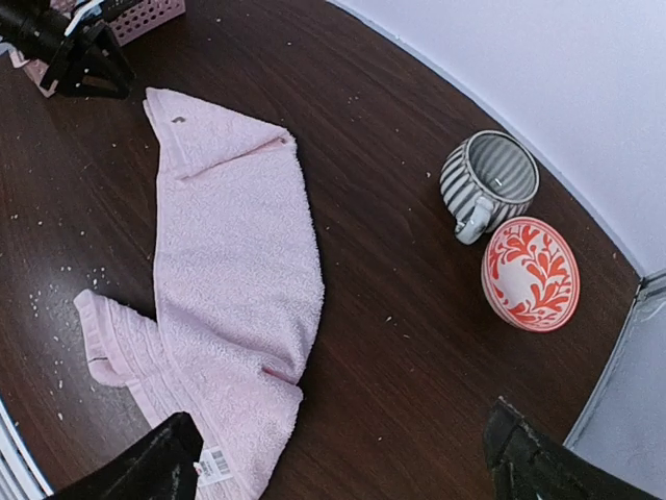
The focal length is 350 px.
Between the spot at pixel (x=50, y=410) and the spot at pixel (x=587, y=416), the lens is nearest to the spot at pixel (x=50, y=410).
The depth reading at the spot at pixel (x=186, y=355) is 0.268 metres.
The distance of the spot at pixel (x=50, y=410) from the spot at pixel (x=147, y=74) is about 0.428 metres.
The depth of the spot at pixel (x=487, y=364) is 0.308 metres.
